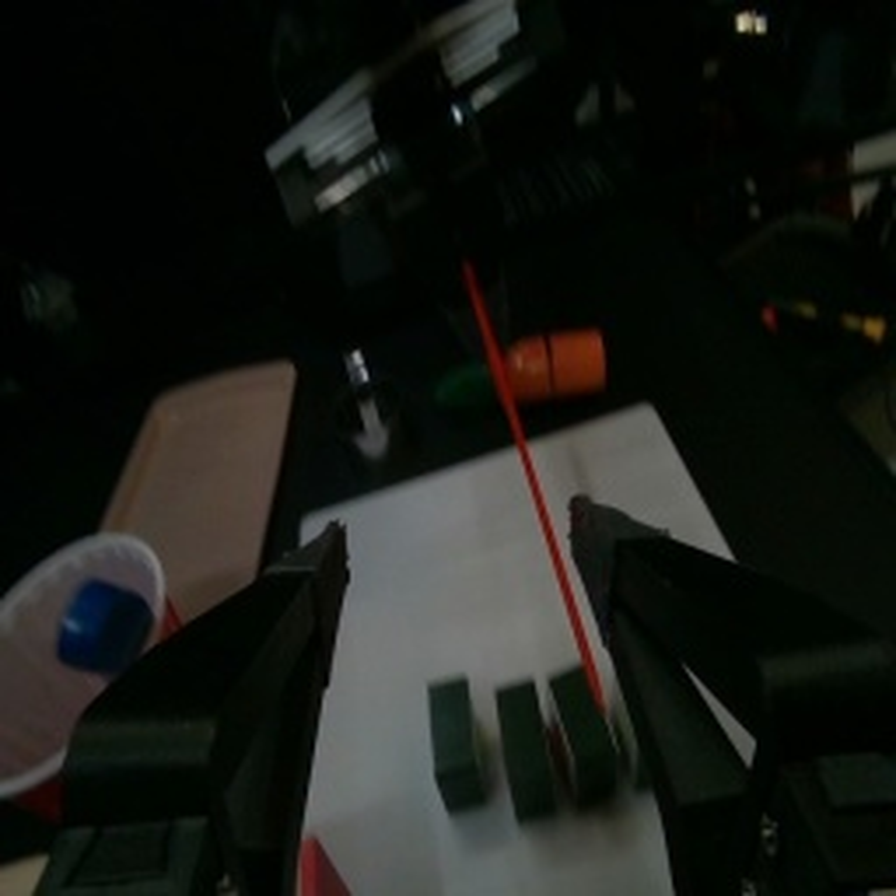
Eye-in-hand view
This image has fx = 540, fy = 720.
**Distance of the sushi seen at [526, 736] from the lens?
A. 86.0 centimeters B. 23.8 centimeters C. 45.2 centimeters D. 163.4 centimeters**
B. 23.8 centimeters

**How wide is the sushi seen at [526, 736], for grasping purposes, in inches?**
0.7 inches

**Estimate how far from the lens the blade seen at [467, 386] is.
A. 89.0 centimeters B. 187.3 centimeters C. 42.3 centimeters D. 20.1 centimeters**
C. 42.3 centimeters

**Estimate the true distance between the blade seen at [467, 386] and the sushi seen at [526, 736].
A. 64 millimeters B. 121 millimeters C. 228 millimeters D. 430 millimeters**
C. 228 millimeters

